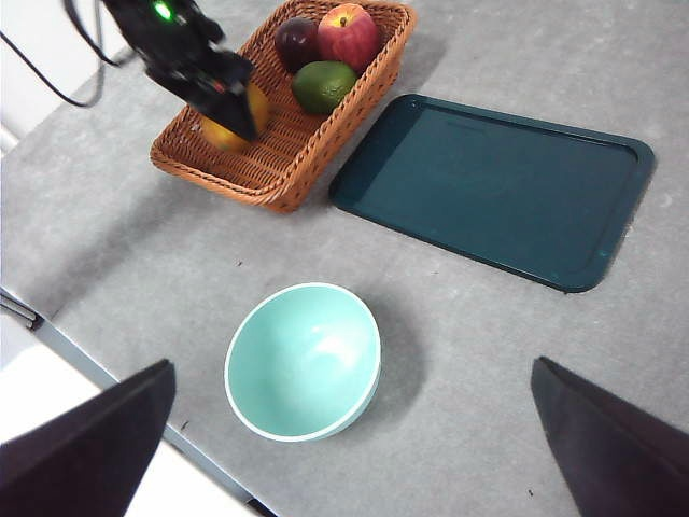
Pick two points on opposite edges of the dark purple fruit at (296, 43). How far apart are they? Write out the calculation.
Physical size ≈ 5.3 cm
Edge pixels: (278, 54), (316, 32)
Size in pixels = sqrt((316 - 278)^2 + (54 - 32)^2) = 44 px
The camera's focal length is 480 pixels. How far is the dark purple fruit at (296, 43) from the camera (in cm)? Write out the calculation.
Distance = focal length * physical size / size in pixels = 480 * 5.3 / 44 = 57.8 cm
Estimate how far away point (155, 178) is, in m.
0.599
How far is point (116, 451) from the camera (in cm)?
9.7
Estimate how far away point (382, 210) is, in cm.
47.0
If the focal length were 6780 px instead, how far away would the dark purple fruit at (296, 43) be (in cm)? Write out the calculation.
Distance = focal length * physical size / size in pixels = 6780 * 5.3 / 44 = 816.7 cm
